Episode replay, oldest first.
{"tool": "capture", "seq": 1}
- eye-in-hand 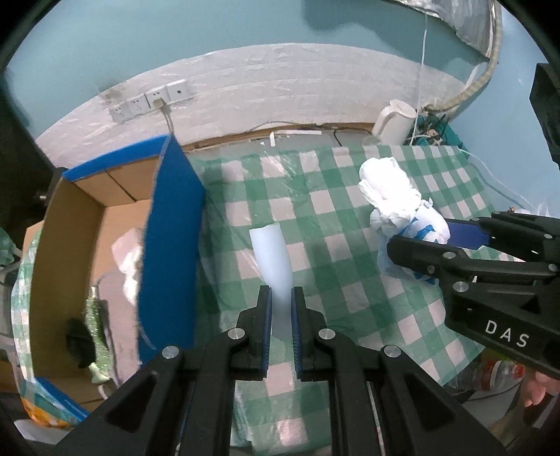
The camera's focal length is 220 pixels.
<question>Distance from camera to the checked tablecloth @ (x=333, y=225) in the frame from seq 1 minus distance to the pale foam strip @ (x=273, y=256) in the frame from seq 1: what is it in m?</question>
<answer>0.165 meters.</answer>
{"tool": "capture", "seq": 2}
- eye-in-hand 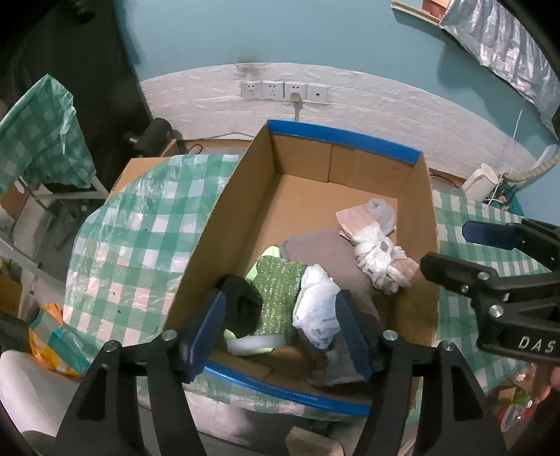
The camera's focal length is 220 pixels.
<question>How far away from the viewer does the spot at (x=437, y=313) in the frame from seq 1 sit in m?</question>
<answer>0.231 meters.</answer>
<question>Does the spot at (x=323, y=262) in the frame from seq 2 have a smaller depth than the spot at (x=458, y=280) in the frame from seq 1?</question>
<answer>No.</answer>
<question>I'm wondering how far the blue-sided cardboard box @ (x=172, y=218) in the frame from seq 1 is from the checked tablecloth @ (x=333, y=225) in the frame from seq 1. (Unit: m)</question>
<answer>0.203 meters.</answer>
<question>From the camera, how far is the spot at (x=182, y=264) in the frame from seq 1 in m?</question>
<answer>0.201 meters.</answer>
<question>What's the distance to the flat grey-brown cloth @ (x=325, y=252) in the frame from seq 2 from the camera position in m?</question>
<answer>0.266 meters.</answer>
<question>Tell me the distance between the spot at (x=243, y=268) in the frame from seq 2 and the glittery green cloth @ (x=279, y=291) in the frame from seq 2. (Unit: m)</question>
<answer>0.072 meters.</answer>
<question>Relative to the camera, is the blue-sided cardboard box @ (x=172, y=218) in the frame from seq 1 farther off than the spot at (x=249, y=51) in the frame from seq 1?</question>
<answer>No.</answer>
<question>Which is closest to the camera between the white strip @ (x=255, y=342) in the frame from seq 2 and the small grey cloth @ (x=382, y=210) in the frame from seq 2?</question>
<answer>The white strip.</answer>
